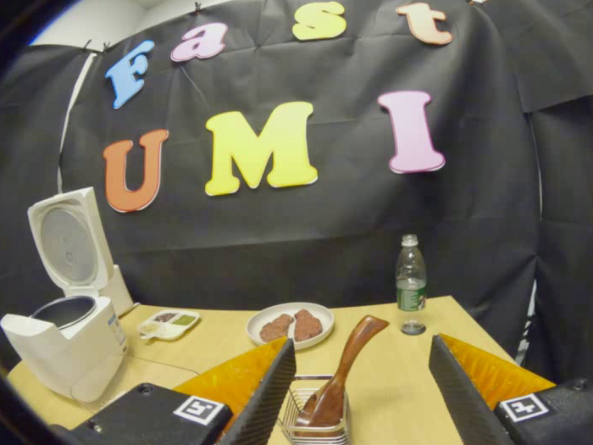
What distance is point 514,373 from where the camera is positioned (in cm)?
7.0

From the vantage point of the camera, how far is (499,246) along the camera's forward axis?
0.709m

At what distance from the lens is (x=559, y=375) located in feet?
1.398

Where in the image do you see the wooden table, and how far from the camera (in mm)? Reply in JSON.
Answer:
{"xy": [399, 432], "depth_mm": 228}

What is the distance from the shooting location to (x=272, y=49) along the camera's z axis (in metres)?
0.789

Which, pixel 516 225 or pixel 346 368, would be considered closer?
pixel 346 368

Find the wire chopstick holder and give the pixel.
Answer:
(316, 435)

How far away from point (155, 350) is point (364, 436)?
0.501 metres

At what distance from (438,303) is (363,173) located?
0.468m

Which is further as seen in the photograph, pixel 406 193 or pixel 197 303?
pixel 197 303

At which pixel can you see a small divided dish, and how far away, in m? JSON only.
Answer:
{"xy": [171, 323], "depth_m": 0.647}

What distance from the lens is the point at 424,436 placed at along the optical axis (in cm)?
20.8

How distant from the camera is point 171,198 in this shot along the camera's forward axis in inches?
33.34

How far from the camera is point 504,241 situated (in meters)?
0.702

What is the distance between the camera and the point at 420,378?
1.098 feet

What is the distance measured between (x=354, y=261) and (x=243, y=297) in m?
0.377

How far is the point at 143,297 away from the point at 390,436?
3.099 feet

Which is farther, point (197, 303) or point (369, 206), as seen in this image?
point (197, 303)

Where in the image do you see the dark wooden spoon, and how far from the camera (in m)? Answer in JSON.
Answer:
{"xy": [344, 369], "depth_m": 0.259}

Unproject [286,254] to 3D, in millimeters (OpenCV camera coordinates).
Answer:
(-31, 108, 812)

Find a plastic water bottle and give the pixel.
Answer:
(411,284)

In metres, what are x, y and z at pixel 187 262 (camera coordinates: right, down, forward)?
(-0.368, 0.142, 0.848)
